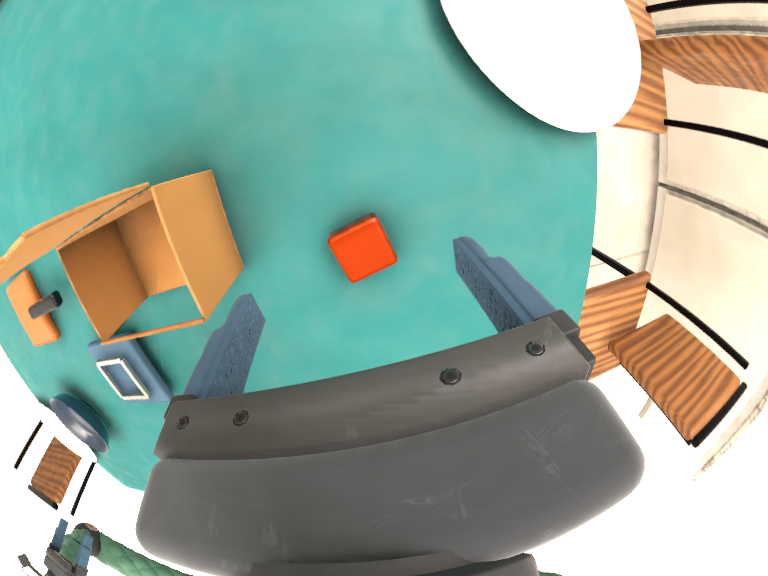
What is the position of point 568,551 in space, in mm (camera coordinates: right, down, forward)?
(3207, 4580, 2771)

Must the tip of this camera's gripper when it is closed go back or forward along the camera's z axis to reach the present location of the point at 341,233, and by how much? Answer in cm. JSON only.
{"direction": "forward", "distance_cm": 8.2}

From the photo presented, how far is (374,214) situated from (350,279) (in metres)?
0.060

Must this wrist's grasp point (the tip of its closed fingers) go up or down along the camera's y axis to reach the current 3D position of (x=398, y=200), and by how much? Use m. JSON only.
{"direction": "up", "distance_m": 0.074}

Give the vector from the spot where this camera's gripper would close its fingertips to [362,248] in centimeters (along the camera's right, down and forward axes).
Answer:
(-0.2, -3.0, 8.8)

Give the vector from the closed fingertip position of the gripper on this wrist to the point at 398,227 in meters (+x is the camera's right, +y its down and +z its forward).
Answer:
(0.030, -0.052, 0.108)

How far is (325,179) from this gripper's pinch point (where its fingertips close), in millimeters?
125

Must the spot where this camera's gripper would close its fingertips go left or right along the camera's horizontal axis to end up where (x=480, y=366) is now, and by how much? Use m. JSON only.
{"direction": "right", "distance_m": 0.037}

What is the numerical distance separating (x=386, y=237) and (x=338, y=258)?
0.145 ft

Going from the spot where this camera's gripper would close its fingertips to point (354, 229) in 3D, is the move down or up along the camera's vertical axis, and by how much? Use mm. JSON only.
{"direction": "up", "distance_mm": 44}

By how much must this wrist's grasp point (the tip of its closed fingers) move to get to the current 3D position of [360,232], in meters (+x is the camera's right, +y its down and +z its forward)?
(-0.003, -0.042, 0.082)

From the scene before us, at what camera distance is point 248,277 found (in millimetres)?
265

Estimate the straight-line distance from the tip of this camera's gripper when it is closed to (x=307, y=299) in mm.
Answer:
146

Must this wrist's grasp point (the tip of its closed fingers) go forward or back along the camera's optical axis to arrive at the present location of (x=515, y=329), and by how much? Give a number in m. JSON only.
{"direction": "back", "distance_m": 0.087}

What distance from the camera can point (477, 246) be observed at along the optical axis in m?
0.132

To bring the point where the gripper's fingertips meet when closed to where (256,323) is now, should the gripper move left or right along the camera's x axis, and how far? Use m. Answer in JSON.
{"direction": "left", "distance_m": 0.052}

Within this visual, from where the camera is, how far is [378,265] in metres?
0.249

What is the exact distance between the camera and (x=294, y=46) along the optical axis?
17.3 centimetres

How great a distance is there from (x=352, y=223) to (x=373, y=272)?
0.046 meters

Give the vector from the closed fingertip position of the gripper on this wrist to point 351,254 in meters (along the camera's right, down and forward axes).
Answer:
(-0.011, -0.025, 0.090)
